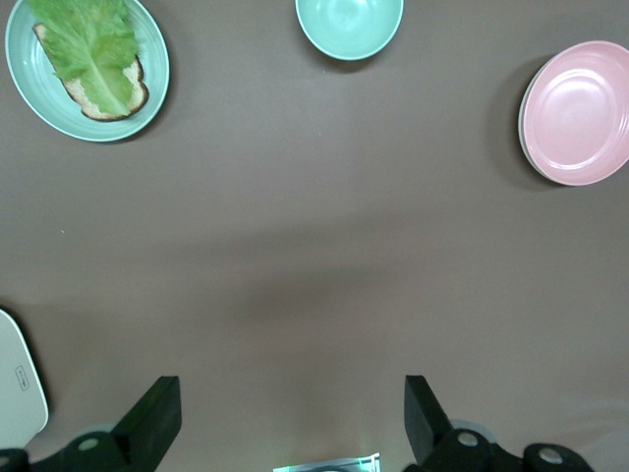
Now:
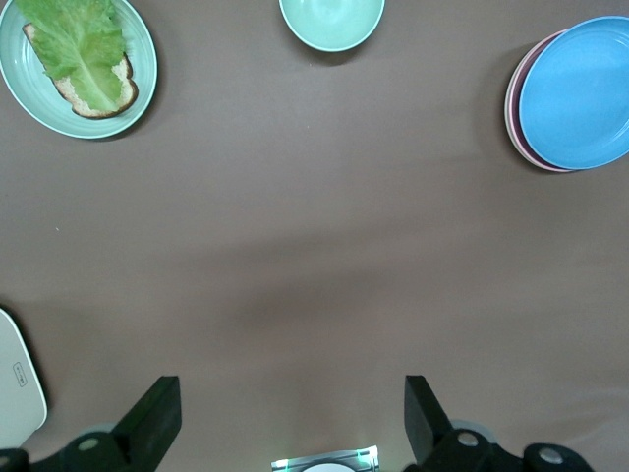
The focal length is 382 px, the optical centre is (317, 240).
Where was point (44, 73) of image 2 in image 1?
[54, 74]
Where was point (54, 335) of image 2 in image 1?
[57, 338]
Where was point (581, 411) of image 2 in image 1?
[583, 423]
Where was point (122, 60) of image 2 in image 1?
[133, 62]
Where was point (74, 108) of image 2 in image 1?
[83, 110]
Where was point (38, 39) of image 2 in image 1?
[49, 40]
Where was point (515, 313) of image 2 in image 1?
[521, 325]
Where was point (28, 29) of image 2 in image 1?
[39, 28]
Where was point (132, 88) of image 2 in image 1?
[143, 92]
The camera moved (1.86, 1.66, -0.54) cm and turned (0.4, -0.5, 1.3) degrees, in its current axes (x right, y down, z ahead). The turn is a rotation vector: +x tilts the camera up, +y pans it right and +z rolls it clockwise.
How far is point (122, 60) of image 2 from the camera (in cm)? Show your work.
Match in image 1: (133, 62)
Lens distortion: small
Corrected for the turn = (133, 62) rotated by (-0.4, 0.5, -1.3) degrees = (134, 70)
Shift in x = 134 - 122 = 12 px
Pixels from centre = 134 - 317 = -183 px
Depth = (focal length · move right - pixels from centre · move ahead) / shift = (382 · 1.86 - (-183) · (-0.54)) / 12 = (710.52 - 98.82) / 12 = 611.7 / 12 = 51.0 cm
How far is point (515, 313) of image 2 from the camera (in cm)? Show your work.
Match in image 1: (521, 325)
Lens distortion: small
Corrected for the turn = (521, 325) rotated by (-0.4, 0.5, -1.3) degrees = (528, 323)
Shift in x = 528 - 515 = 13 px
Pixels from centre = 528 - 317 = 211 px
Depth = (focal length · move right - pixels from centre · move ahead) / shift = (382 · 1.86 - 211 · (-0.54)) / 13 = (710.52 - (-113.94)) / 13 = 824.46 / 13 = 63.4 cm
